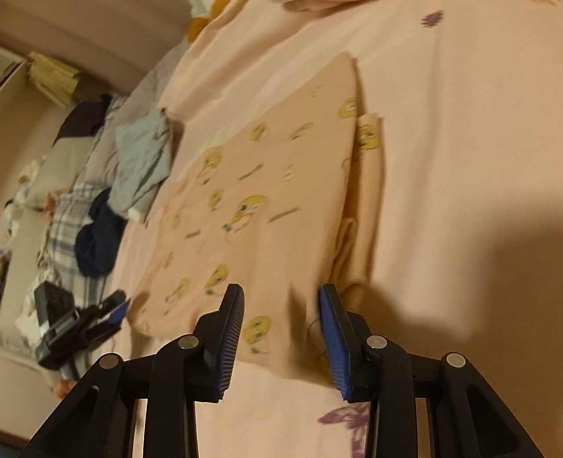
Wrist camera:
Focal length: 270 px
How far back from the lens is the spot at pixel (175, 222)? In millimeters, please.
373mm
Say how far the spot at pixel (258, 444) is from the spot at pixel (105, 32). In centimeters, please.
171.6cm
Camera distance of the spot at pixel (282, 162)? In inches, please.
8.7in
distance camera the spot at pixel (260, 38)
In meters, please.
0.352m
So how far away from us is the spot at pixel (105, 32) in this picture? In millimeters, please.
925mm
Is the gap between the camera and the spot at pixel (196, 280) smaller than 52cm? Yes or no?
yes
